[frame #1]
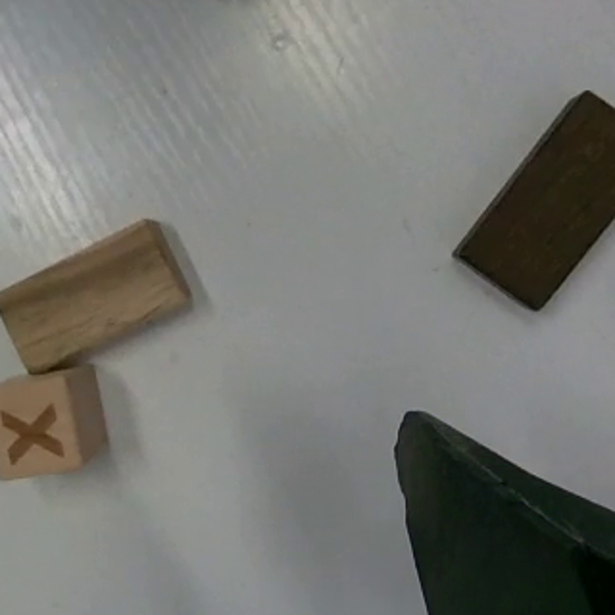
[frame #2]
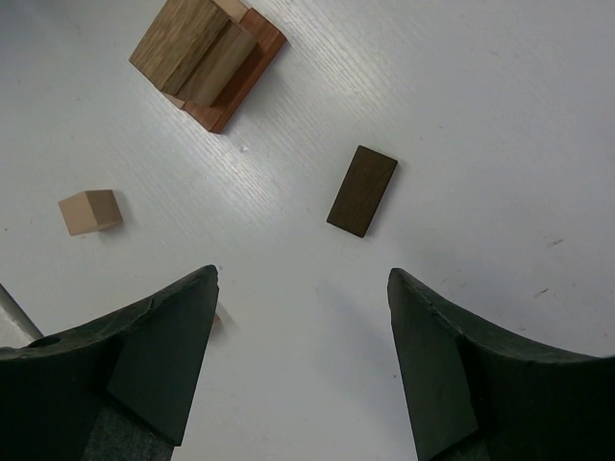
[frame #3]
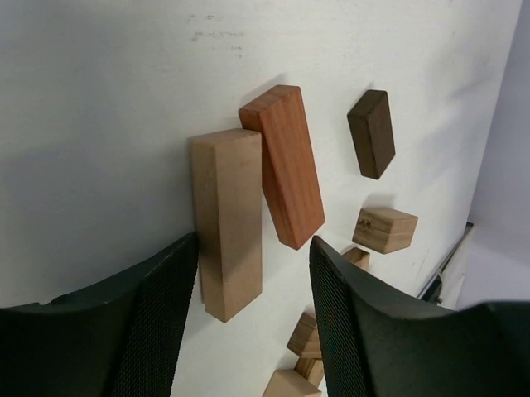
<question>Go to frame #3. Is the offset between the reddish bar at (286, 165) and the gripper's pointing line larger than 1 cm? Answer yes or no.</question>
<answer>Yes</answer>
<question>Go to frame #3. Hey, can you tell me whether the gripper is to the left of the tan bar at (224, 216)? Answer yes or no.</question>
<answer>No</answer>
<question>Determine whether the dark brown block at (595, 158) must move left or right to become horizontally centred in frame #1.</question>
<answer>left</answer>
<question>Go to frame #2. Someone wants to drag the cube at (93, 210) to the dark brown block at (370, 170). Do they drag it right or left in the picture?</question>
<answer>right</answer>
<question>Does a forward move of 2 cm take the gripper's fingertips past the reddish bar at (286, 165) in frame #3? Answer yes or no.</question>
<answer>No</answer>
